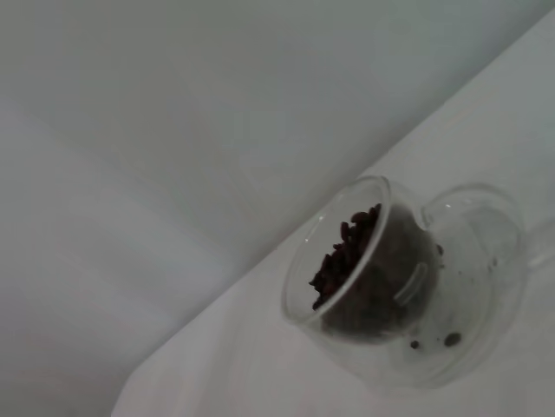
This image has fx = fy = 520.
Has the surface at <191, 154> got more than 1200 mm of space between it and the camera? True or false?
False.

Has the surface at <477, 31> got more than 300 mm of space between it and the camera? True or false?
True.

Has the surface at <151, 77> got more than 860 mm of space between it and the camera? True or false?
False.

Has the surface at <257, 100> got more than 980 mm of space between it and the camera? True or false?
False.

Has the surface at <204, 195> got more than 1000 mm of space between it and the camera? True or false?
False.

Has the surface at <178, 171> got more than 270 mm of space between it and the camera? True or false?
True.

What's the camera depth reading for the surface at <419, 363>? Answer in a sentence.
It's roughly 237 mm from the lens.

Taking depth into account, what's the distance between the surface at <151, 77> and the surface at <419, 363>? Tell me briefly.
330 mm or so.

